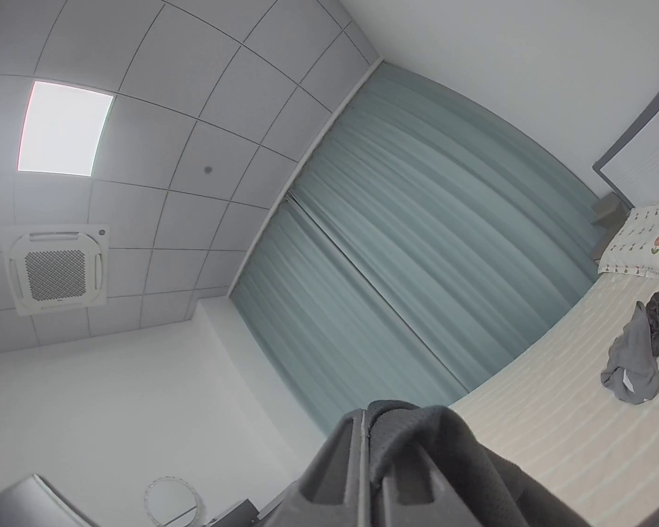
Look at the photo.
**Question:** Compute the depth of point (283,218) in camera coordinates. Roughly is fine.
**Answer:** 2.7 m.

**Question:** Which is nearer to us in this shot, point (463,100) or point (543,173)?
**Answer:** Point (543,173).

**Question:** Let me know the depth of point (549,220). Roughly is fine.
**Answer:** 1.2 m.

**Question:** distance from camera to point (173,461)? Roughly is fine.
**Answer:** 1.6 m.

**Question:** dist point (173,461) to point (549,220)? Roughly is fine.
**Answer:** 3.7 m.

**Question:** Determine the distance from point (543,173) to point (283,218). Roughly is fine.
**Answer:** 2.4 m.

